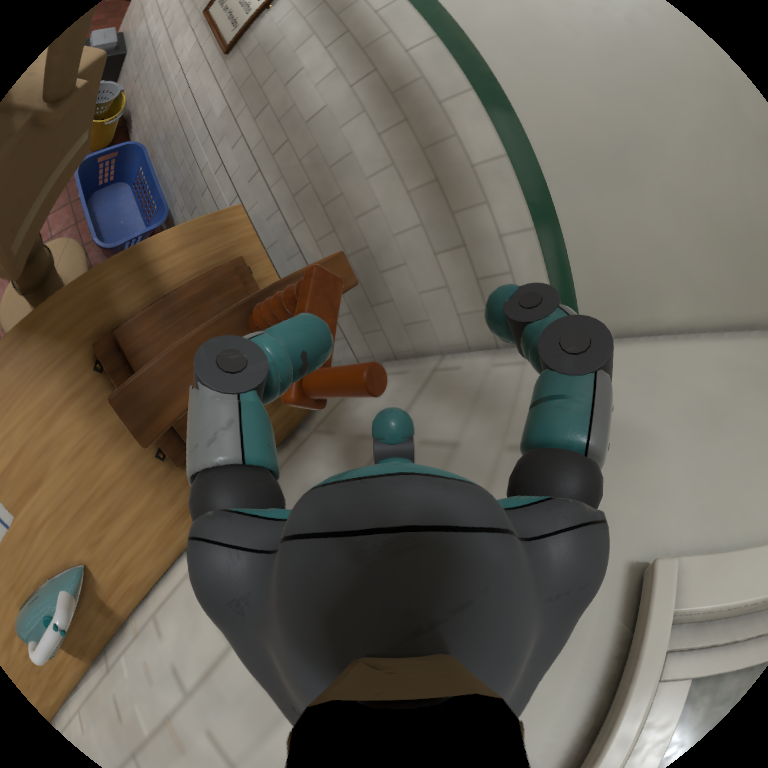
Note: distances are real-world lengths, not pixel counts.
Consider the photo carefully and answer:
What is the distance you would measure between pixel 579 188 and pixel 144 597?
46.83 inches

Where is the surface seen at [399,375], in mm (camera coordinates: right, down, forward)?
(40, -22, 736)

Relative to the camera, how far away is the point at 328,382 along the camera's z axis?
0.20 m

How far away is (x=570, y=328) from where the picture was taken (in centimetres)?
6.9

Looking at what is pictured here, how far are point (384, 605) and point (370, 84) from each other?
72.9cm

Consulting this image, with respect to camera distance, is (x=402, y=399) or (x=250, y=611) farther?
(x=402, y=399)

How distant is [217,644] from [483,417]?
0.57m

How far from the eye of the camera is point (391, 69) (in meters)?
0.32

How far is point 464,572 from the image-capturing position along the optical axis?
0.085 ft

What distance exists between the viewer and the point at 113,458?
1.202 ft

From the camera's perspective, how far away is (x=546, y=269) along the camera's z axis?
0.47 m

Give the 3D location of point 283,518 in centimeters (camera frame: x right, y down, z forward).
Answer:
(-2.0, 2.7, 5.0)

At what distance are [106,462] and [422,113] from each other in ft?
2.98

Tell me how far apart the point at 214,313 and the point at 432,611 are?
0.62 meters

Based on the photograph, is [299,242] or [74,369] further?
[299,242]

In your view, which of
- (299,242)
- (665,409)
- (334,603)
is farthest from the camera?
(299,242)

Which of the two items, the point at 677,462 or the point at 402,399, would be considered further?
the point at 402,399

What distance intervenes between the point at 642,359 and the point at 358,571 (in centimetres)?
59.5

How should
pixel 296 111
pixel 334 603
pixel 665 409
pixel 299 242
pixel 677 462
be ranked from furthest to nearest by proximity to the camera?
pixel 299 242 → pixel 296 111 → pixel 665 409 → pixel 677 462 → pixel 334 603

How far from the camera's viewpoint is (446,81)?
309 millimetres

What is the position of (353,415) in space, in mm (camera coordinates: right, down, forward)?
(-71, 73, 663)

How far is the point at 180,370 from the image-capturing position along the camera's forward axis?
0.844 ft

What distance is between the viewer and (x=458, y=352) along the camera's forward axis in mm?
700
